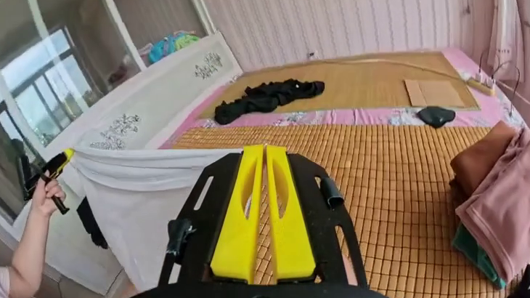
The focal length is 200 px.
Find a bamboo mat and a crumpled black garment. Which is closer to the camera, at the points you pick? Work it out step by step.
Bamboo mat: at (385, 197), depth ≈ 55.6 cm
Crumpled black garment: at (267, 95), depth ≈ 128.4 cm
Comparison: 55.6 < 128.4
Closer to the camera: bamboo mat
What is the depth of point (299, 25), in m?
1.58
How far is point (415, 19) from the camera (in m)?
1.15
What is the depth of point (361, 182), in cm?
63.0
